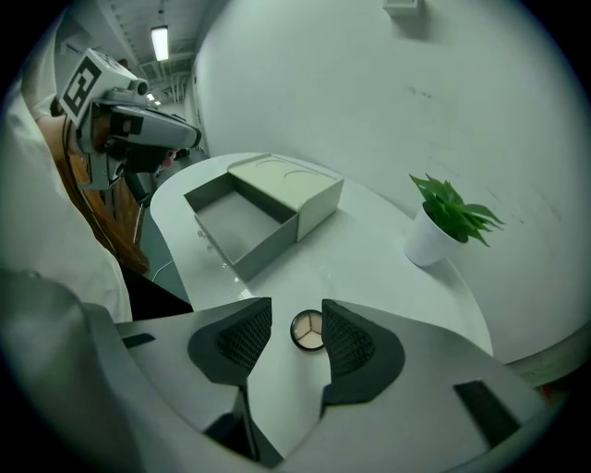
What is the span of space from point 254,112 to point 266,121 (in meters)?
0.16

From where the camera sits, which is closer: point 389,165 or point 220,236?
point 220,236

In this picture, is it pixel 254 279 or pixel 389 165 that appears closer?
pixel 254 279

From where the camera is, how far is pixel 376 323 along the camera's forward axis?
0.210ft

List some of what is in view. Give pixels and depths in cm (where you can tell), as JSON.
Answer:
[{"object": "worktop", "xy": [369, 249], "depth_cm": 25.2}, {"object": "round compact", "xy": [307, 331]}]

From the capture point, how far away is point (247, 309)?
0.278 ft

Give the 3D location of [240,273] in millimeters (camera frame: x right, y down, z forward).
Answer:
(-76, 52, 176)

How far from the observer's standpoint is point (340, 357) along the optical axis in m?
0.08

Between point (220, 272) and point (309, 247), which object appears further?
point (309, 247)

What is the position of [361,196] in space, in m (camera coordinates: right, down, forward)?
(0.188, -0.114, 0.381)

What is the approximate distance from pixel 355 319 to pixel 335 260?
0.16 meters

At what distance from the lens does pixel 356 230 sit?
28.5cm

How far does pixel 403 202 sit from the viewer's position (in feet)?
1.13

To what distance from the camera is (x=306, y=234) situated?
0.859 feet

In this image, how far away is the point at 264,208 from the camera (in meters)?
0.30

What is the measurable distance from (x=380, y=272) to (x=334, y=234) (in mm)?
112

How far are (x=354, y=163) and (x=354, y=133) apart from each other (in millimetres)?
98

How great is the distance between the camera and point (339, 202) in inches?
13.76
